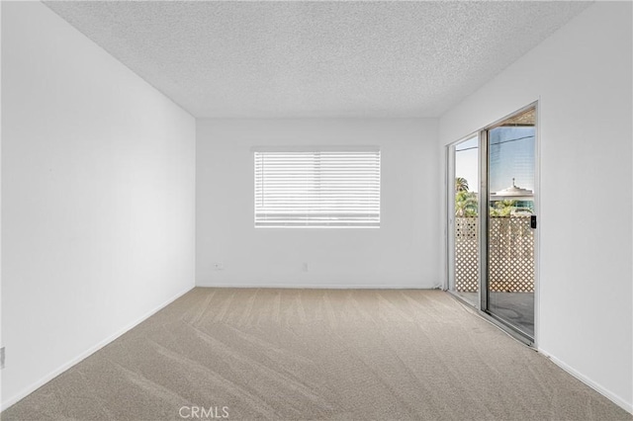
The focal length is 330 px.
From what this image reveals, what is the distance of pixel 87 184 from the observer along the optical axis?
8.77 feet

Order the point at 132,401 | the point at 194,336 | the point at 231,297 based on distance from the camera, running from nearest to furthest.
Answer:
the point at 132,401 → the point at 194,336 → the point at 231,297

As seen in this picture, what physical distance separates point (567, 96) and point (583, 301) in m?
1.47

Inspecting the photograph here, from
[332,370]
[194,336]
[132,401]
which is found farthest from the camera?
[194,336]

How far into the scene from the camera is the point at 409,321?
11.4ft

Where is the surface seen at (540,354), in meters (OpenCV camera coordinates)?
(1.80, 1.16, 2.68)

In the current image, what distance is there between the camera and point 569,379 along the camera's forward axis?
2.28 metres

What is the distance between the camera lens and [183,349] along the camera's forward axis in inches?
109

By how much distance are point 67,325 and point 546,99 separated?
13.3 ft

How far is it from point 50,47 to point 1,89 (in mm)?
541

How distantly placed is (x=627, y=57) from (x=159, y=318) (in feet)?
14.3

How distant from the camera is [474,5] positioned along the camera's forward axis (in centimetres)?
223

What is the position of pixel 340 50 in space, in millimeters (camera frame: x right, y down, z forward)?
(206, -1358, 2834)

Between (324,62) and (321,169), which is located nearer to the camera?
(324,62)

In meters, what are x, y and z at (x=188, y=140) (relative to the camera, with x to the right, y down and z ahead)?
(-1.82, -0.99, 4.73)

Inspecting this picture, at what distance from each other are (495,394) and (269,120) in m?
4.24

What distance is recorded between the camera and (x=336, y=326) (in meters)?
3.33

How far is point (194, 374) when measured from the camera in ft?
7.75

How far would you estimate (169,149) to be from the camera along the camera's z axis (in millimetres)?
4156

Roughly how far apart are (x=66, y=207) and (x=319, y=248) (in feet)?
10.5

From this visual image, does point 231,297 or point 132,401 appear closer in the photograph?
point 132,401

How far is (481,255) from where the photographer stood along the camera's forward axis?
3658 millimetres

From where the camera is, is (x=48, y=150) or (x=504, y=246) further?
(x=504, y=246)
